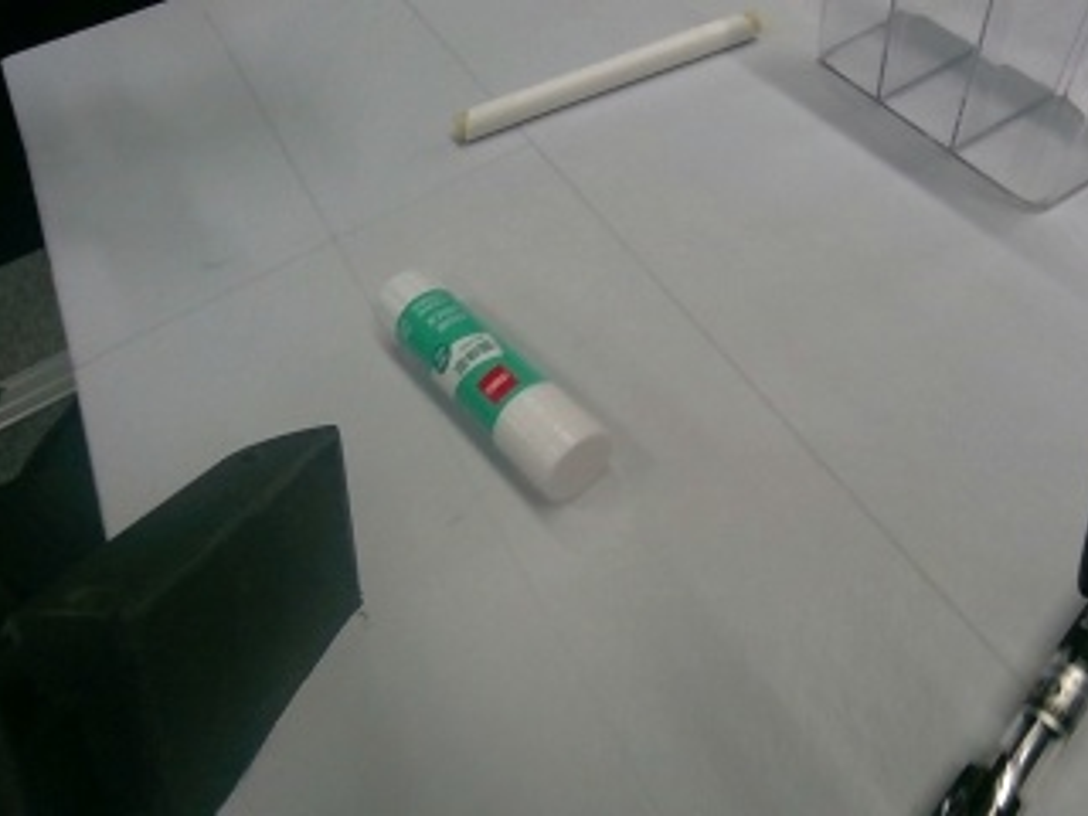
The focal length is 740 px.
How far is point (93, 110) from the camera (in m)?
0.368
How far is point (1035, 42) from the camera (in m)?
0.245
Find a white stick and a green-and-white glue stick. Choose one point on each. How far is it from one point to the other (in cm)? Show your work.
White stick: pixel (691, 39), depth ≈ 33.0 cm
Green-and-white glue stick: pixel (545, 433), depth ≈ 21.0 cm
Gap across the image ≈ 17.9 cm
Depth gap = 33.0 - 21.0 = 12.0 cm
Total distance = √(gap across the image² + depth gap²) = √(17.9² + 12.0²) = 21.6 cm
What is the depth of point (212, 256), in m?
0.302
